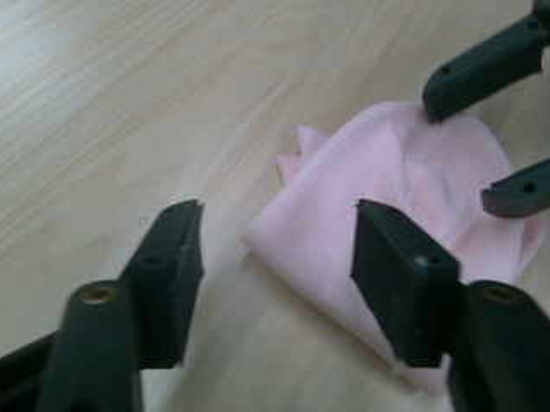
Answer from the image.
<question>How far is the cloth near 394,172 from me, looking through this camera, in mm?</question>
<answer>132</answer>
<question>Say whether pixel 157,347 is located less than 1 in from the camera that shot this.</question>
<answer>nope</answer>
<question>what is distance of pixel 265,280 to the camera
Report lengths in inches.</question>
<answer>5.5</answer>
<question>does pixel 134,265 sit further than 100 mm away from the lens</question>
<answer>nope</answer>
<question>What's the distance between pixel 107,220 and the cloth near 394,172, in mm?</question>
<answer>107</answer>
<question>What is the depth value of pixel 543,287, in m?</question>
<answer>0.156</answer>
